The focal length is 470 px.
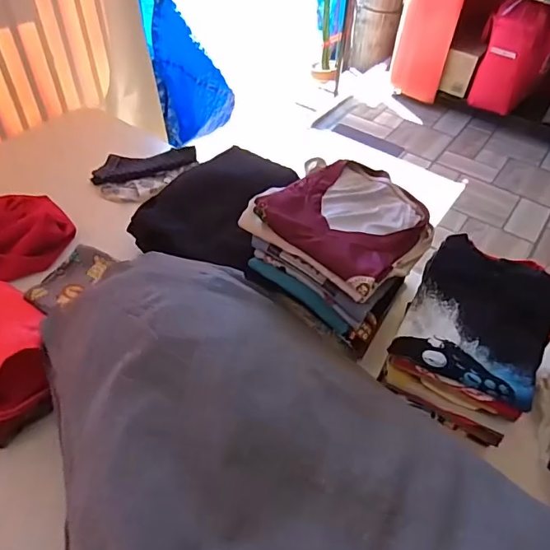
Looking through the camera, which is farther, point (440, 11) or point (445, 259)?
point (440, 11)

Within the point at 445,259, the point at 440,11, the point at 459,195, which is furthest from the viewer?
the point at 440,11

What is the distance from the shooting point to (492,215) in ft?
6.884

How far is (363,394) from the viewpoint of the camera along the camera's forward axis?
551mm

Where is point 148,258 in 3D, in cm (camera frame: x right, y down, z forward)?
(-18.3, -2.4, 67.6)

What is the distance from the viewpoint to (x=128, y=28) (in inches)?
50.07

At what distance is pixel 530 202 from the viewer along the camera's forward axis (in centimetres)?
218.8

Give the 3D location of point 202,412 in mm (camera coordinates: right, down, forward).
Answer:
(-76, 144, 489)

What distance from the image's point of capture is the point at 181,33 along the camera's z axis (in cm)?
141.1

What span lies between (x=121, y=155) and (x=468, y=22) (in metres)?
2.177

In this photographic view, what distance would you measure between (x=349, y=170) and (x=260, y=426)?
0.417 meters

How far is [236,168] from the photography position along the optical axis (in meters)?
0.879

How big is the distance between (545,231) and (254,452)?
2.067 meters

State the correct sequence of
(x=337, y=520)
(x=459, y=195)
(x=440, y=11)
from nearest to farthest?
(x=337, y=520) < (x=459, y=195) < (x=440, y=11)

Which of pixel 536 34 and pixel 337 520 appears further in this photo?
pixel 536 34

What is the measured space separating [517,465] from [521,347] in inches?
7.75

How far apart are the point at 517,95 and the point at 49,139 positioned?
2310 mm

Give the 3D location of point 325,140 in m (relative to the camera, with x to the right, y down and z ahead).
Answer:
(0.268, -0.713, 2.471)

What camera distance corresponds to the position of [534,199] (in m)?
2.206

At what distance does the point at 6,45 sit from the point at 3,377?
0.848 m

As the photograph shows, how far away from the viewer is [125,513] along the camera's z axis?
408 mm

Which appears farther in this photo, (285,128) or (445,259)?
(285,128)

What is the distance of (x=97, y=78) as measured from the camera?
127.1 centimetres
